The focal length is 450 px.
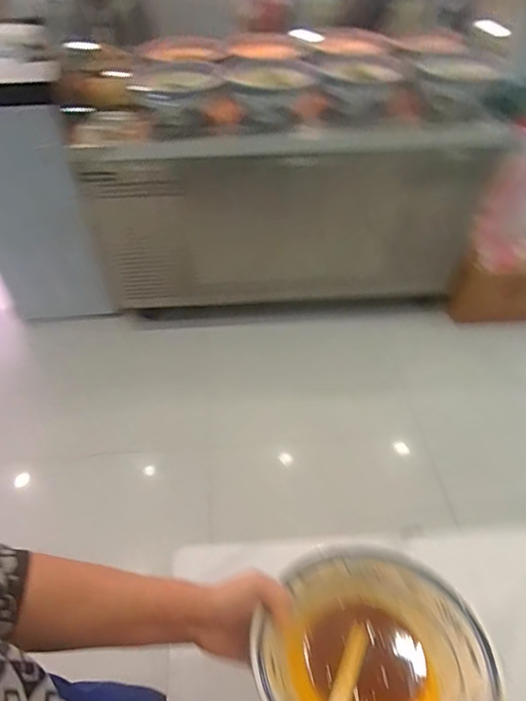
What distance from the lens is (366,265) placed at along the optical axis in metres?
1.981

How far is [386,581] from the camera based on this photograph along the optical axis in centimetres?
40.8

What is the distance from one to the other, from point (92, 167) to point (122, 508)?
48.34 inches

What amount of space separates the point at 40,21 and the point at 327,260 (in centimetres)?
126.0

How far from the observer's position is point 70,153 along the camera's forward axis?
1.677m

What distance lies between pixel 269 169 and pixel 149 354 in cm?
100.6

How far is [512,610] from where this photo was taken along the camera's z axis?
56.9 centimetres

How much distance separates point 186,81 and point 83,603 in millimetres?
1597

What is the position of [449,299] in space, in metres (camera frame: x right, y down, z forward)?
(0.788, -0.182, 2.042)

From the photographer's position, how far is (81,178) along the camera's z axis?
176.1cm

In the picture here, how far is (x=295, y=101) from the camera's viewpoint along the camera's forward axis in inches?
65.42

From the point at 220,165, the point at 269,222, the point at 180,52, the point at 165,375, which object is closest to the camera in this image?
the point at 180,52

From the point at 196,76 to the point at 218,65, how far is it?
8.3 cm

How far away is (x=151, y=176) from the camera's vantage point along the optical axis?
5.599 feet

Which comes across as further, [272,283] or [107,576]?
[272,283]

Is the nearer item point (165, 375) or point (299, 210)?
point (299, 210)

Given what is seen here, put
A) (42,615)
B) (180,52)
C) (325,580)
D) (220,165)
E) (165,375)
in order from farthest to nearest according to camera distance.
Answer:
(165,375)
(220,165)
(180,52)
(325,580)
(42,615)

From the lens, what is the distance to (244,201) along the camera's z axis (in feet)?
6.073

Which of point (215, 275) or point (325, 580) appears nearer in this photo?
point (325, 580)

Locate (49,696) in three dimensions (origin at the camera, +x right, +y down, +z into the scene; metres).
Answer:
(-0.125, 0.201, 0.225)

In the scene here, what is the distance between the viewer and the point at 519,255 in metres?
1.937

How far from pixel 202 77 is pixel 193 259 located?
602 millimetres

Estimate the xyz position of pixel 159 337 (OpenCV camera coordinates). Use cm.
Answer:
(-50.1, -3.3, 219.8)
